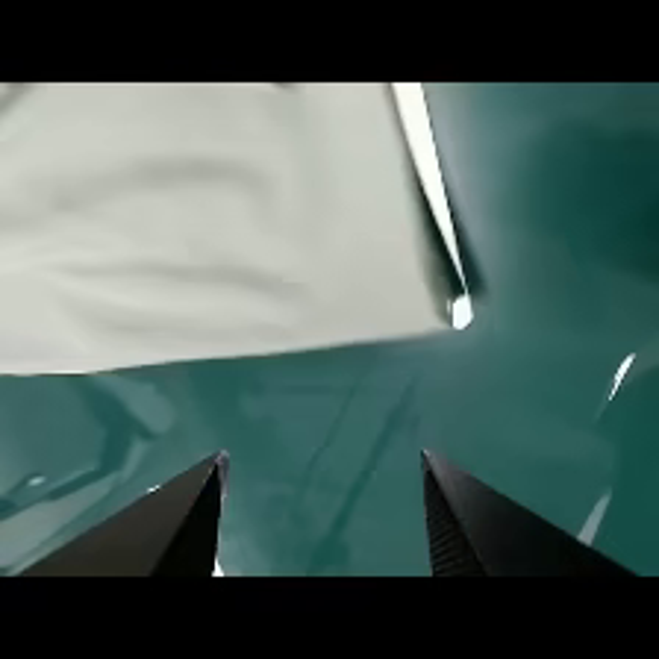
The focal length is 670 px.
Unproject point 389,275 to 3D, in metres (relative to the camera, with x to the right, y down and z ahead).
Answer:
(0.036, -0.032, 0.235)

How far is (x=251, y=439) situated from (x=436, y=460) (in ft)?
0.529

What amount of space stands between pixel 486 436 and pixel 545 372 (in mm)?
36

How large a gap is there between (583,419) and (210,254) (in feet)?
0.492

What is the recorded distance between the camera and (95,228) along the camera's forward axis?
288 millimetres

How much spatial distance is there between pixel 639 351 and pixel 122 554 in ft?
0.559

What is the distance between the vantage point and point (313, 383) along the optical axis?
27.6 centimetres

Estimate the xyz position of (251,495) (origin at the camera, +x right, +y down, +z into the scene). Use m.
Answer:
(-0.017, 0.064, 0.330)

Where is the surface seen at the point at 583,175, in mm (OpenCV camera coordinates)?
(84, -54, 191)

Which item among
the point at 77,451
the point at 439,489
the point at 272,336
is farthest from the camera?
the point at 77,451

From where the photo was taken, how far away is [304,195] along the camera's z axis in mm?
235

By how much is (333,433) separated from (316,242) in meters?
0.085

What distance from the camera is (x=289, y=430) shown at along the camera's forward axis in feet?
0.972

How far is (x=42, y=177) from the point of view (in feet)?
0.939

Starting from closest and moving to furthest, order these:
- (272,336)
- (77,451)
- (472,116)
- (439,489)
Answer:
(439,489), (472,116), (272,336), (77,451)

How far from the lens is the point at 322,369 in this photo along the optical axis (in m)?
0.270

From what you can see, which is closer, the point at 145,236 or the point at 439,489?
the point at 439,489

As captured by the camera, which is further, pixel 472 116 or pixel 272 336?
pixel 272 336

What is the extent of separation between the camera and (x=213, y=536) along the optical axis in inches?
6.11

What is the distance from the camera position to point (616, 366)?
0.214 metres

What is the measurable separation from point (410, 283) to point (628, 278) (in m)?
0.067

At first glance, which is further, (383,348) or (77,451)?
(77,451)

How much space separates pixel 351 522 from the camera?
307 millimetres
